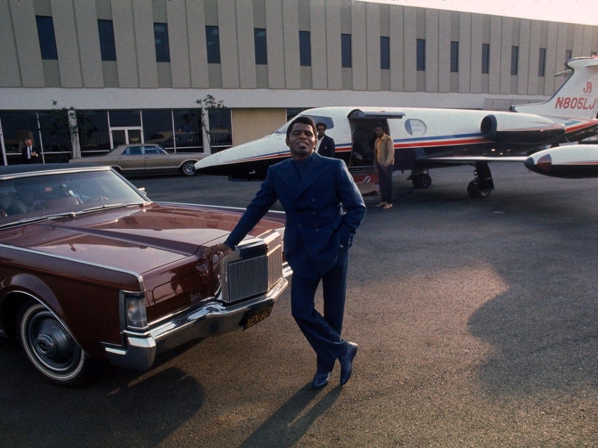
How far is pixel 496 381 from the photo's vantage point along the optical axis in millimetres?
3247

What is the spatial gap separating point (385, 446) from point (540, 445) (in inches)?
34.2

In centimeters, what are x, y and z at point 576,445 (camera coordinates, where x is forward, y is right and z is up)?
(255, 155, -124)

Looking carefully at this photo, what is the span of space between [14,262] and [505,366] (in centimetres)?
367

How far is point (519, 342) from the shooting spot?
382cm

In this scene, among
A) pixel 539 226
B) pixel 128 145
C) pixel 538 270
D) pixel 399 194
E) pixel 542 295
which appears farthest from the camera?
pixel 128 145

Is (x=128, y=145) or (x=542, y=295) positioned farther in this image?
(x=128, y=145)

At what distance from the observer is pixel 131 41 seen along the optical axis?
23.7m

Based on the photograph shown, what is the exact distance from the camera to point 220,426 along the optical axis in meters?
2.86

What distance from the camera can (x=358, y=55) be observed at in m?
27.8

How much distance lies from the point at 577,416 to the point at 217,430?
222cm

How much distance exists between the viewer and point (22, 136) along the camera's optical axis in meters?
23.2

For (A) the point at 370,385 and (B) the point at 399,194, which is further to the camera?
(B) the point at 399,194

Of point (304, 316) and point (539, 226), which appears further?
point (539, 226)

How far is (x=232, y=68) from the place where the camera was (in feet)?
83.4

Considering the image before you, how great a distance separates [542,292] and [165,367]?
13.0 feet

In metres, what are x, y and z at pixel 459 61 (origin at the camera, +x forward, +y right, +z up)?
(30.47, 10.66, 10.84)

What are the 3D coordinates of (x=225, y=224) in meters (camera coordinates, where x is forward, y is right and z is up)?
(4.08, -0.65, 0.00)

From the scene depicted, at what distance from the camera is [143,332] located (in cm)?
279

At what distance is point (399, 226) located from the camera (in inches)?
340

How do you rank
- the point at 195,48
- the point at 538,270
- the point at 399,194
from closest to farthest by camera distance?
the point at 538,270 → the point at 399,194 → the point at 195,48

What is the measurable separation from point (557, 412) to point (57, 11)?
86.2ft

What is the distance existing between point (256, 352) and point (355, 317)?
1.12 meters
